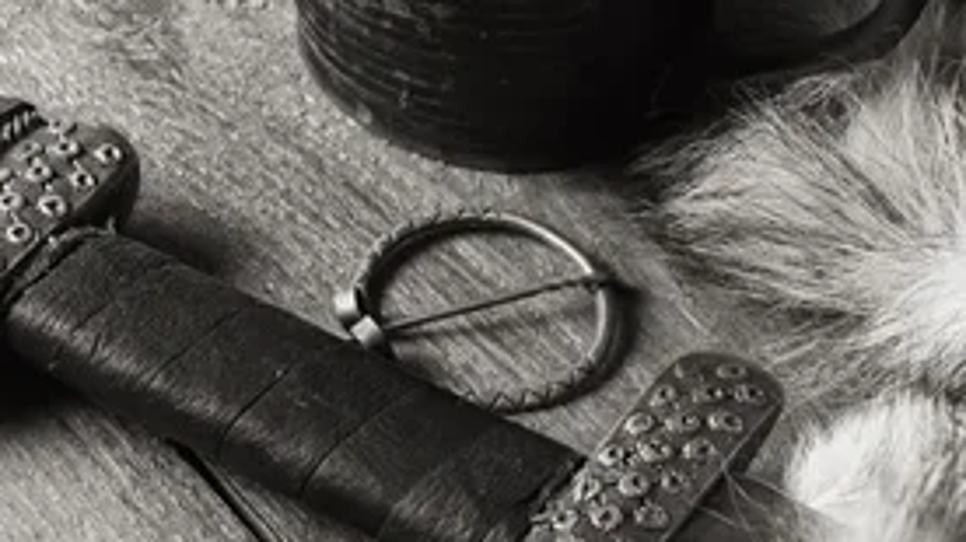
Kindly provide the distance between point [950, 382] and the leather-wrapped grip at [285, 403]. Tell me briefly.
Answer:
I'd say 12cm.
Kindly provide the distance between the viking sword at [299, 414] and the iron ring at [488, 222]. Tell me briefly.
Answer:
I'd say 8cm.
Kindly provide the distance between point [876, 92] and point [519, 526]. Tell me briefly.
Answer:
I'd say 12cm.
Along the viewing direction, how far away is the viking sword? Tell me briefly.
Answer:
Roughly 60cm.
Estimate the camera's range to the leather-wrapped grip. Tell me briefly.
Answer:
The depth is 60cm.
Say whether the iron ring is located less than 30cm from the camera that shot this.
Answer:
no
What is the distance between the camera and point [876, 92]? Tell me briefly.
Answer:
Roughly 66cm from the viewpoint.
